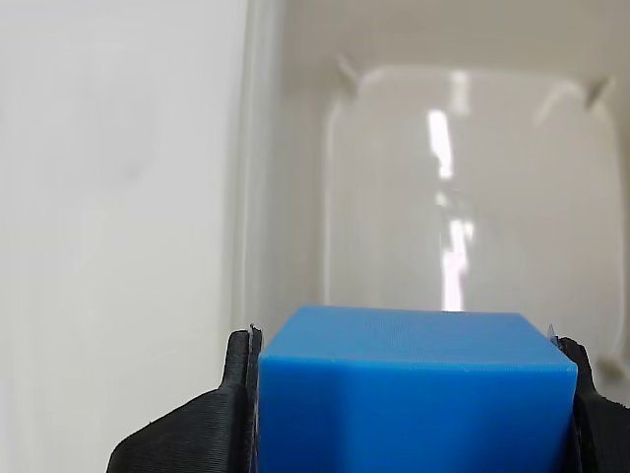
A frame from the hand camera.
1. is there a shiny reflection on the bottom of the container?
yes, there is
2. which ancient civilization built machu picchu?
the inca
3. For this image, determine the depth of the point at pixel (107, 197). [cm] Digits only.
26.1
4. Please tell me the depth of the surface at (210, 371) as seen from the camera. [cm] Digits only.
25.0
5. Say the depth of the surface at (24, 155). [cm] Digits only.
26.3
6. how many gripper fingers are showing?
two
7. How far away does the surface at (170, 301) sit from the point where this was shot (cm)? Digits only.
25.4
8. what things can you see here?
a blue block held between black gripper fingers, a whitish plastic bin and a plain white surface.
